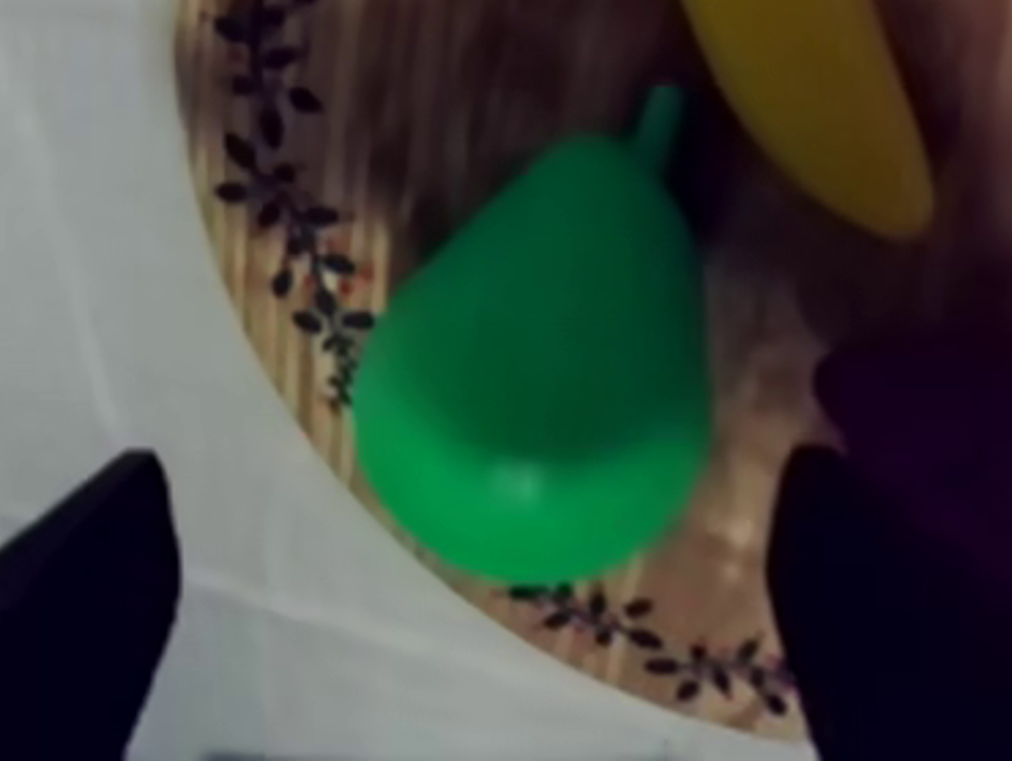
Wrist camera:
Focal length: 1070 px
How far should the jaws open to grab the pear seen at column 537, row 376?
1: 0.016 m
2: 0.063 m
3: 0.032 m
Answer: 2: 0.063 m
Report the depth value at the pear seen at column 537, row 376.
1: 0.247 m
2: 0.173 m
3: 0.351 m
Answer: 2: 0.173 m
